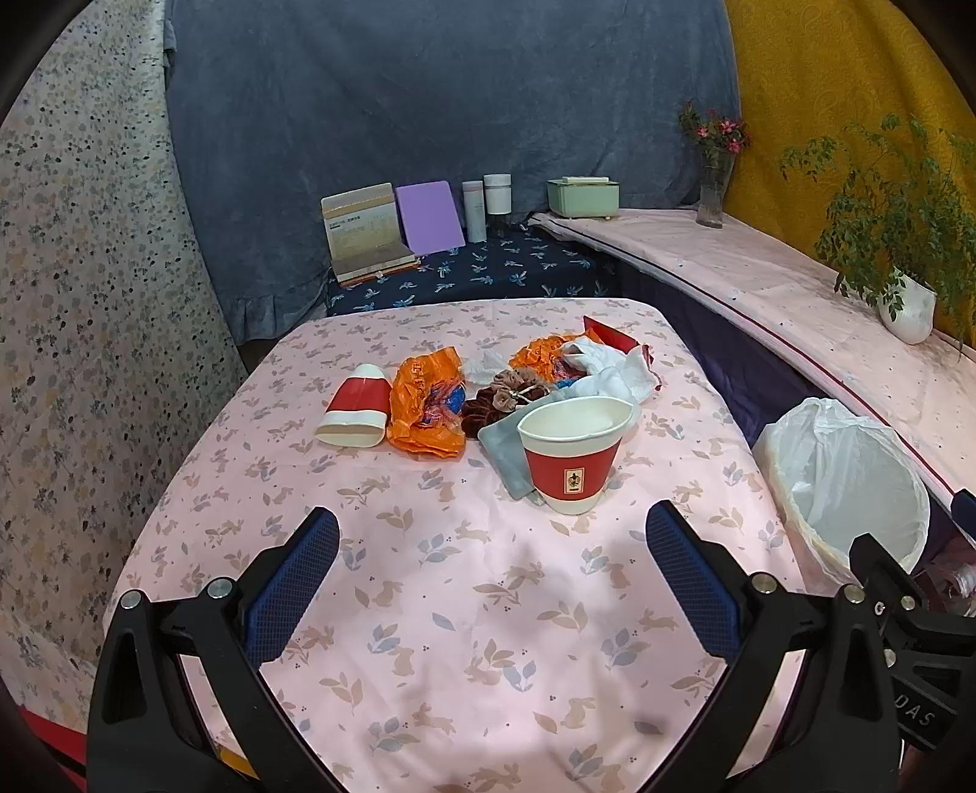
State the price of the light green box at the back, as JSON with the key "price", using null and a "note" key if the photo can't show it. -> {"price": null, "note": "The photo can't show what the box cost."}
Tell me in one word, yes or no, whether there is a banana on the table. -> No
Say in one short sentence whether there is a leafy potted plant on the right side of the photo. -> Yes, a leafy plant in a white pot is on the right.
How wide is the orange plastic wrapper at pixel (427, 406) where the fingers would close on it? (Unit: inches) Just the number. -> 3.2
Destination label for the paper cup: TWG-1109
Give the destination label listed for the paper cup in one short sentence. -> The paper cup's destination label is TWG-1109.
